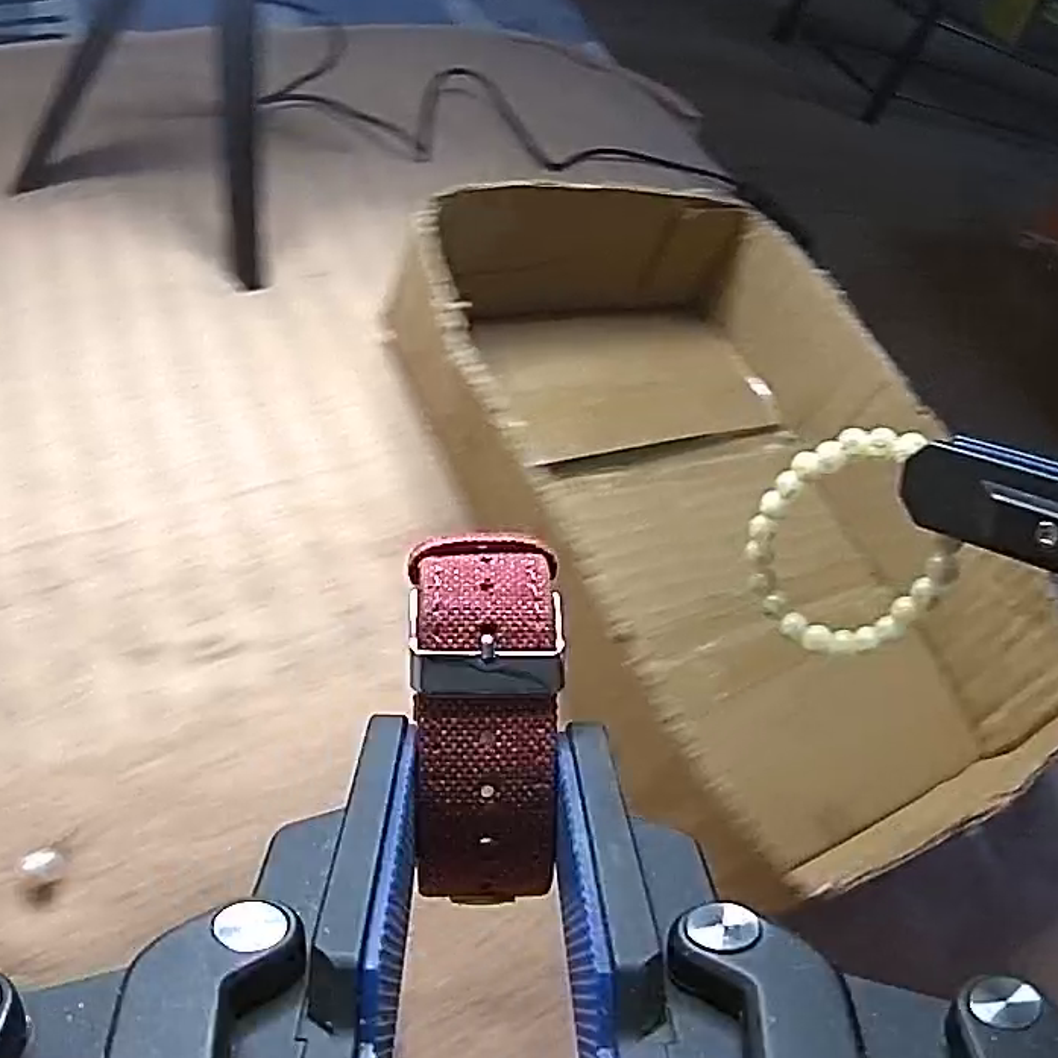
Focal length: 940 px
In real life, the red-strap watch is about 1.9 inches long.
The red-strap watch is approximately 0.7 inches in width.
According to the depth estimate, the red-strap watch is 4.5 inches from the camera.
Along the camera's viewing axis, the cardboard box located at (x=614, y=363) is 15.0 inches out.
